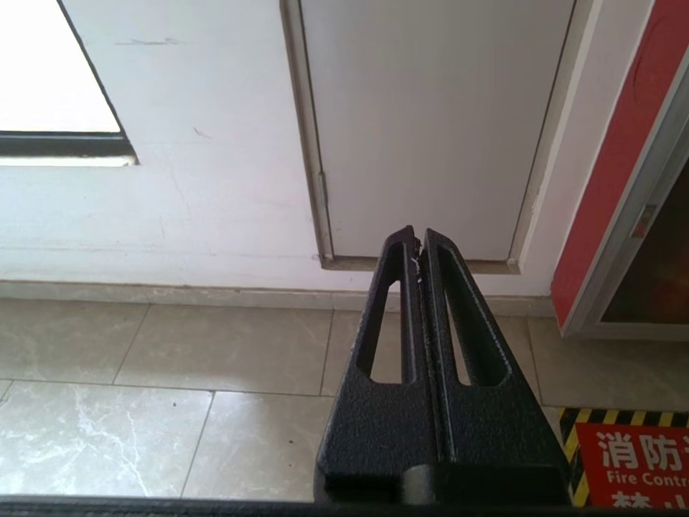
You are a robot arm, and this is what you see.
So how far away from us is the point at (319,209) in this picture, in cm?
123.6
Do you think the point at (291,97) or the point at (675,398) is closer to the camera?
point at (291,97)
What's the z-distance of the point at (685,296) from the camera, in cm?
102.2
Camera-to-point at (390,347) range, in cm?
137.8
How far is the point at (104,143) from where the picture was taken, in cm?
119.4
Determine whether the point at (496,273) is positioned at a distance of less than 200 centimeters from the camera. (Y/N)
Y
